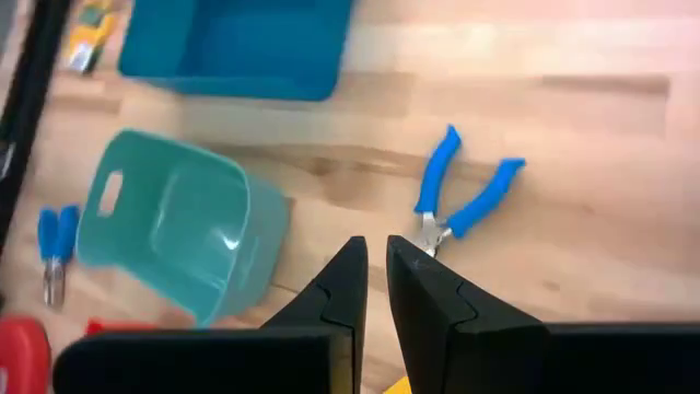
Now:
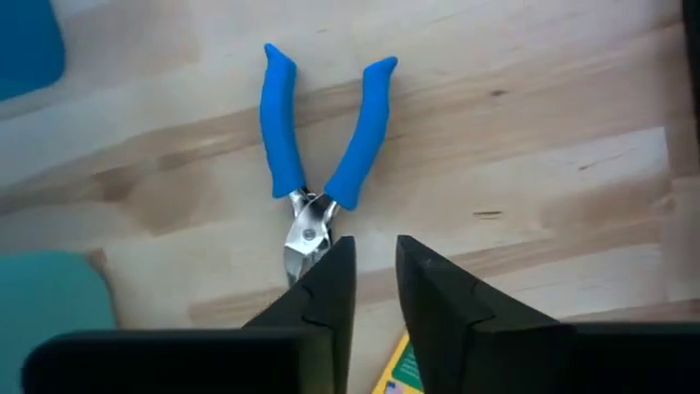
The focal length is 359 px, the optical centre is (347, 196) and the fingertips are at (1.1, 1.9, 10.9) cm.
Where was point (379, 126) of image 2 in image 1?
[497, 197]
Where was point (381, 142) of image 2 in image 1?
[494, 207]
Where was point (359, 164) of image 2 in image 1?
[474, 214]
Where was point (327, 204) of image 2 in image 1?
[445, 228]
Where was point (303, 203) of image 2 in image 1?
[430, 222]
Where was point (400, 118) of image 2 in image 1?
[514, 198]
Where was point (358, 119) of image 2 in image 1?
[485, 188]
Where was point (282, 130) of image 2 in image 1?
[436, 176]
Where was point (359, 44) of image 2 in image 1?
[505, 144]
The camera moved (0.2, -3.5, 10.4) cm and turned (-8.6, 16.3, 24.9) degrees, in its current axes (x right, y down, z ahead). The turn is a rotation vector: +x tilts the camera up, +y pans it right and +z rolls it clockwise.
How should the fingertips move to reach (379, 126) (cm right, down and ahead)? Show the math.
In image 1: (497, 197)
Lens distortion: small
Corrected for the turn = (497, 197) rotated by (8.6, -16.3, -24.9) degrees = (368, 107)
Parallax in y = 107 - 126 = -19 px
Pixels from centre = 107 - 196 = -89 px
Depth = (focal length * move down - pixels from centre * move ahead) / parallax = (359 * (-3.5) - (-89) * 10.4) / (-19) = (-1256.5 - (-925.6)) / (-19) = -330.9 / (-19) = 17.4 cm
Right of the camera = (x - centre x) * depth / focal length = (379 - 347) * 17.4 / 359 = 1.6 cm
Down from the camera = (y - centre y) * depth / focal length = (126 - 196) * 17.4 / 359 = -3.4 cm
From the fingertips = (right, down, depth) - fingertips = (1.6, -3.4, 17.4) - (1.1, 1.9, 10.9) = (0.5, -5.3, 6.5) cm
Between the fingers? no
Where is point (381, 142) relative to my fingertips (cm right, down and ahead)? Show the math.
In image 1: (494, 207)
Lens distortion: small
Corrected for the turn = (494, 207) rotated by (8.6, -16.3, -24.9) degrees = (369, 117)
Parallax in y = 117 - 142 = -25 px
Pixels from centre = 117 - 196 = -79 px
Depth = (focal length * move down - pixels from centre * move ahead) / parallax = (359 * (-3.5) - (-79) * 10.4) / (-25) = (-1256.5 - (-821.6)) / (-25) = -434.9 / (-25) = 17.4 cm
Right of the camera = (x - centre x) * depth / focal length = (381 - 347) * 17.4 / 359 = 1.6 cm
Down from the camera = (y - centre y) * depth / focal length = (142 - 196) * 17.4 / 359 = -2.6 cm
From the fingertips = (right, down, depth) - fingertips = (1.6, -2.6, 17.4) - (1.1, 1.9, 10.9) = (0.5, -4.5, 6.5) cm
Between the fingers? no
